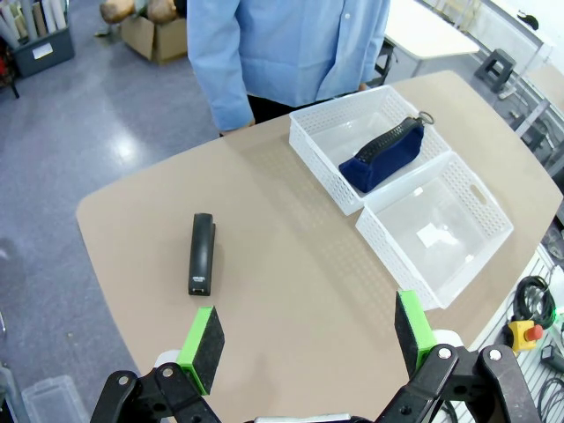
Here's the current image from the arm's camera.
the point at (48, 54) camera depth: 180.7 centimeters
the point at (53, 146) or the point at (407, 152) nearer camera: the point at (407, 152)
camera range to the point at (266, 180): 57.5 centimeters
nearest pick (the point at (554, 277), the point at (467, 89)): the point at (554, 277)
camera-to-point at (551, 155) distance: 213.9 centimeters
